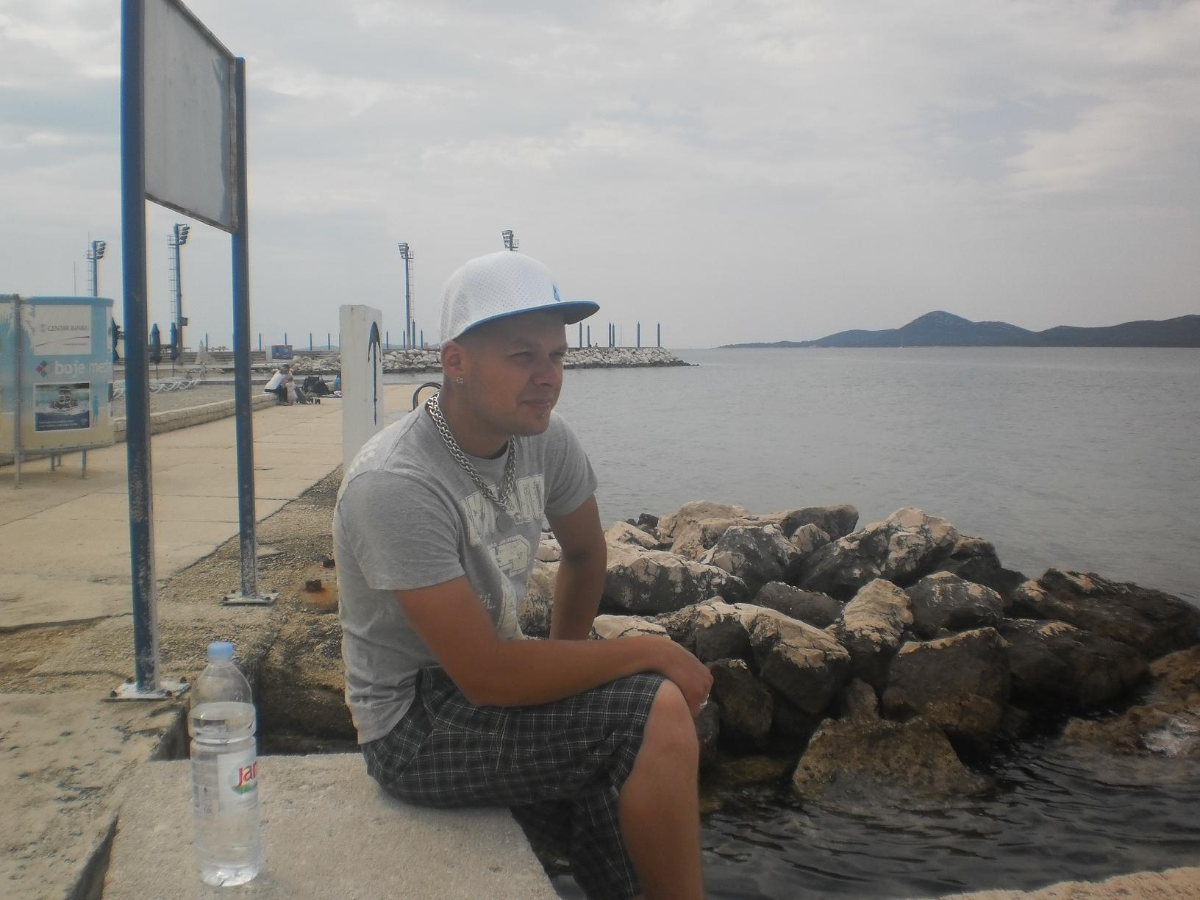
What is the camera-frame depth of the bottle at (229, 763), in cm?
150.8
